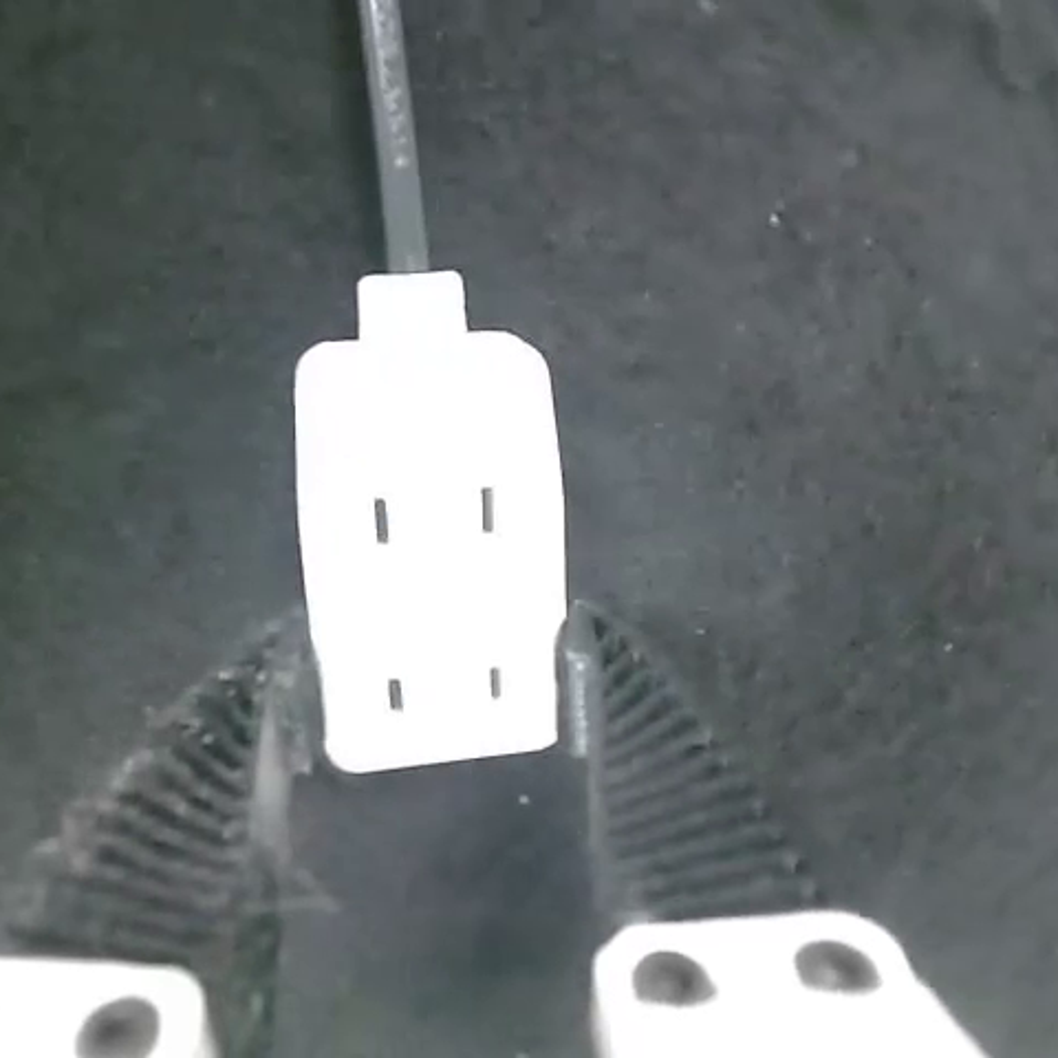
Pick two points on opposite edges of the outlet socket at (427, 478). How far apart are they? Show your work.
Physical size ~ 5.9 cm
Endpoints: (409, 275), (453, 760)
Size in pixels = sqrt((453 - 409)**2 + (760 - 275)**2) = 487 px
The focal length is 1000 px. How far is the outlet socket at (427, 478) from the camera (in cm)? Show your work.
Distance = focal length * physical size / size in pixels = 1000 * 5.9 / 487 = 12.1 cm
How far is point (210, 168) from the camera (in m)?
0.116
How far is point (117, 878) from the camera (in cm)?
8.4
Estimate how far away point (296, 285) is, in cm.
12.0
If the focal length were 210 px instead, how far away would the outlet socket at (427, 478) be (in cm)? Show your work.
Distance = focal length * physical size / size in pixels = 210 * 5.9 / 487 = 2.5 cm
